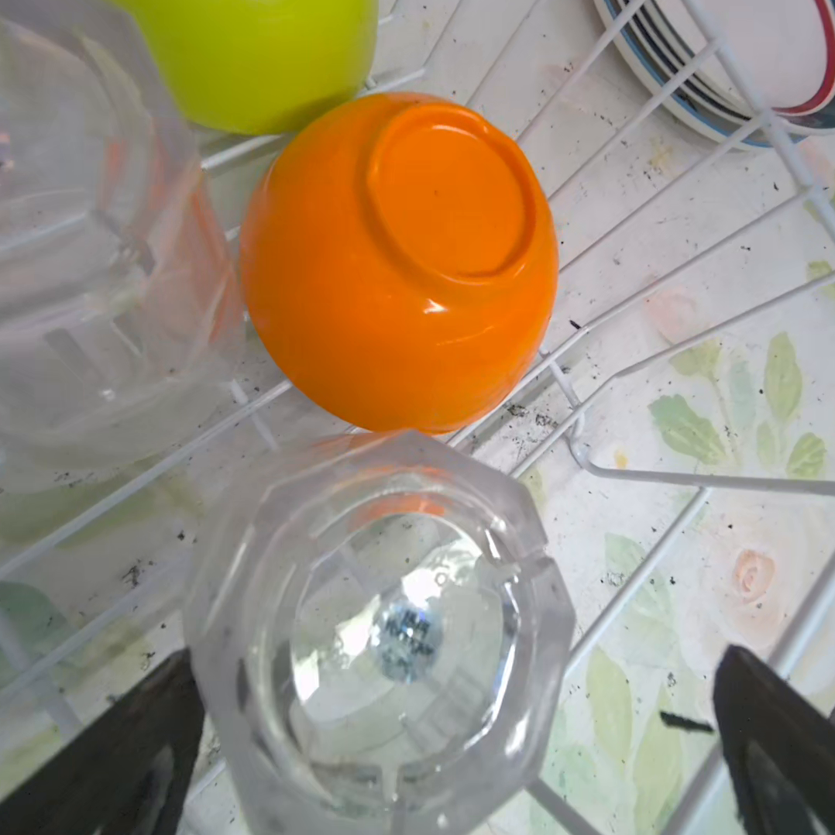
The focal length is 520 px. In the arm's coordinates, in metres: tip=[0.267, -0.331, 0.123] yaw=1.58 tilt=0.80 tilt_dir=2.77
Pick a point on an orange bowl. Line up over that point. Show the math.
Orange bowl: at (396, 259)
Spot straight below the gripper: (457, 686)
Gap right in the image ≈ -0.006 m
Gap up in the image ≈ 0.092 m
Image right, in the arm's axes = (cos(yaw), sin(yaw)) = (cos(1.58), sin(1.58)) = (-0.009, 1.000)
Image up, in the arm's axes = (-sin(yaw), cos(yaw)) = (-1.000, -0.009)
Move = gap right × image right + gap up × image up = -0.006 × (-0.009, 1.000) + 0.092 × (-1.000, -0.009) = (-0.092, -0.007) m
Target = tip + move = (0.267, -0.331) + (-0.092, -0.007) = (0.175, -0.338) m
Distance to move = √((-0.092)² + (-0.007)²) = 0.092 m
Lined up before the move (within 0.02 m)? 0.092 ≥ 0.02, so no
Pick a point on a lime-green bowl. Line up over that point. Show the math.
Lime-green bowl: at (253, 17)
Spot straight below the gripper: (457, 686)
Gap right in the image ≈ -0.048 m
Gap up in the image ≈ 0.166 m
Image right, in the arm's axes = (cos(yaw), sin(yaw)) = (cos(1.58), sin(1.58)) = (-0.009, 1.000)
Image up, in the arm's axes = (-sin(yaw), cos(yaw)) = (-1.000, -0.009)
Move = gap right × image right + gap up × image up = -0.048 × (-0.009, 1.000) + 0.166 × (-1.000, -0.009) = (-0.166, -0.049) m
Target = tip + move = (0.267, -0.331) + (-0.166, -0.049) = (0.101, -0.380) m
Distance to move = √((-0.166)² + (-0.049)²) = 0.173 m
Lined up before the move (within 0.02 m)? 0.173 ≥ 0.02, so no
